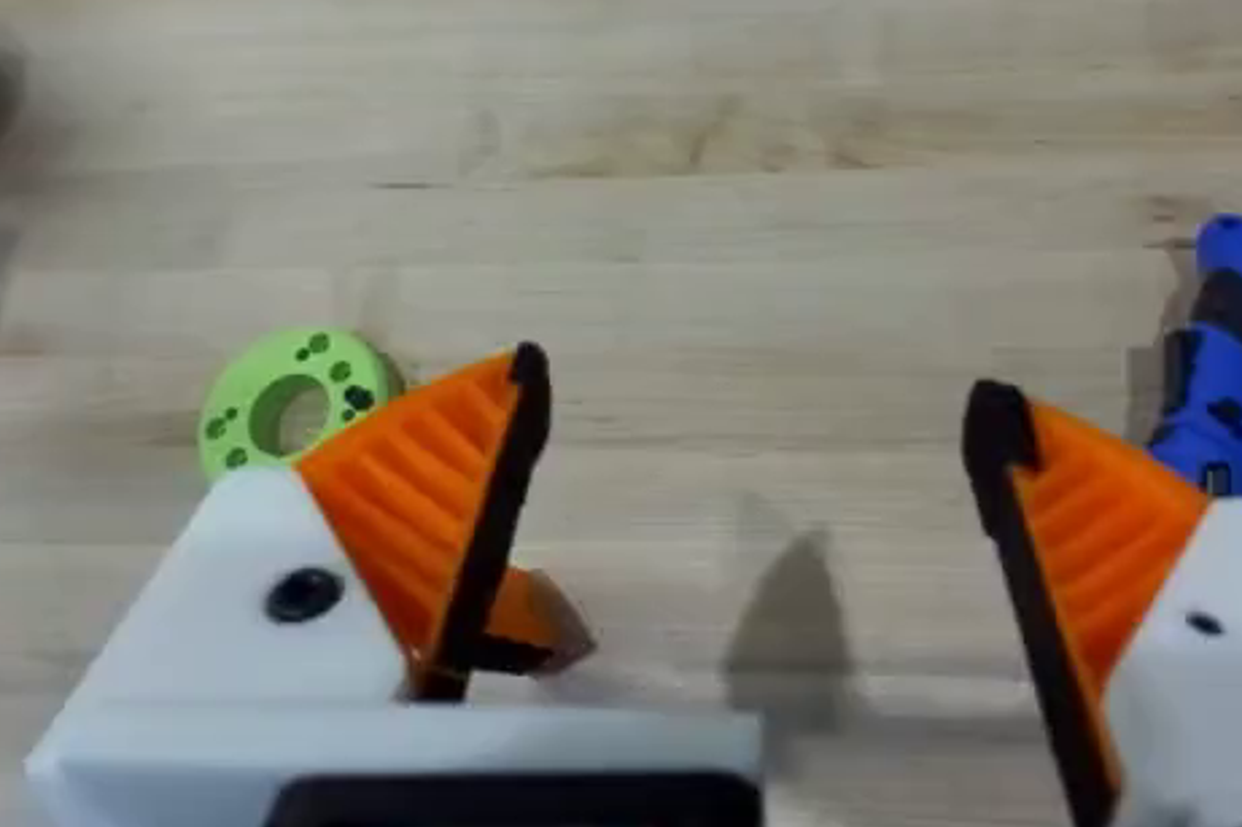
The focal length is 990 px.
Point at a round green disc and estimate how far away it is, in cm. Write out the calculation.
Pixel: (305, 362)
Endpoints: (201, 444), (367, 345)
Apparent span = √((367 - 201)² + (444 - 345)²) = 193 px
Actual span ≈ 8.6 cm
Distance from the camera = focal length × actual span / apparent span = 990 × 8.6 / 193 = 44.1 cm
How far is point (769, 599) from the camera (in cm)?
39.7
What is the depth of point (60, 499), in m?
0.46
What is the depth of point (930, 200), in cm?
45.2
